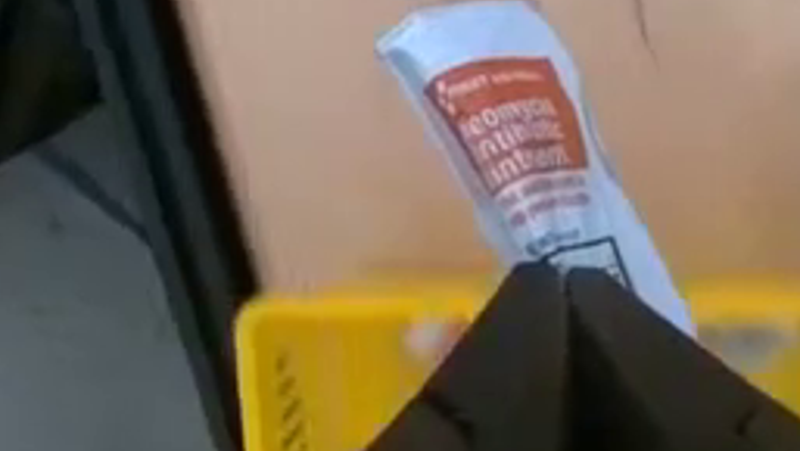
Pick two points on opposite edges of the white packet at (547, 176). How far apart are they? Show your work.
True size ≈ 1.8 cm
Edges: (478, 217), (599, 146)
Size in the image = sqrt((599 - 478)^2 + (217 - 146)^2) = 140 px
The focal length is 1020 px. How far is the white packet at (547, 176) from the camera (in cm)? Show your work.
Distance from the camera = focal length * true size / size in the image = 1020 * 1.8 / 140 = 13.1 cm
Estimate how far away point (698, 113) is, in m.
0.272
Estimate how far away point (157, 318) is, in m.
1.007
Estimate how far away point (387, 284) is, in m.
0.292
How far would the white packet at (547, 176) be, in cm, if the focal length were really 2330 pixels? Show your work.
Distance from the camera = focal length * true size / size in the image = 2330 * 1.8 / 140 = 30.0 cm
